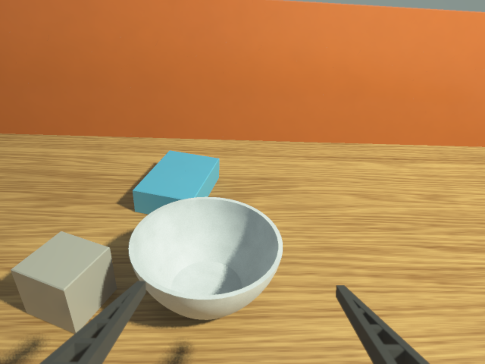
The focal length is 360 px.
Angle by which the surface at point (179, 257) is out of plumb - 36 deg
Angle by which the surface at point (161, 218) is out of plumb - 12 deg
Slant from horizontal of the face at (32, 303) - 90 deg
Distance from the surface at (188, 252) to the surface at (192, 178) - 9.5 cm
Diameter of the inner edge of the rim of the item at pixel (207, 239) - 10.2 cm
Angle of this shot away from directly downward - 59 deg
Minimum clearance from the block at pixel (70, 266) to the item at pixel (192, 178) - 8.9 cm
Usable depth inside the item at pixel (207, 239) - 4.8 cm
